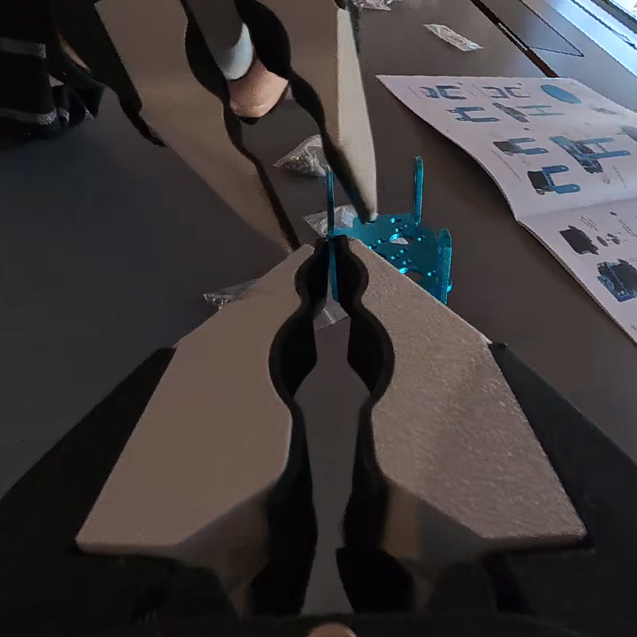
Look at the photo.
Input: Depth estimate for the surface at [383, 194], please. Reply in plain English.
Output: The surface at [383, 194] lies at roughly 35.1 centimeters from the camera.
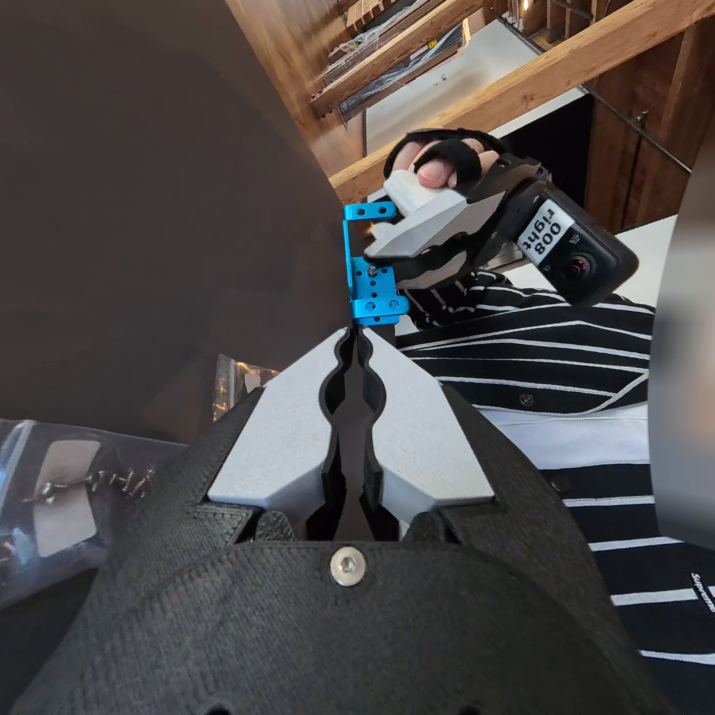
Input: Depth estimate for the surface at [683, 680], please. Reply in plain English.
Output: The surface at [683, 680] lies at roughly 18.2 centimeters from the camera.
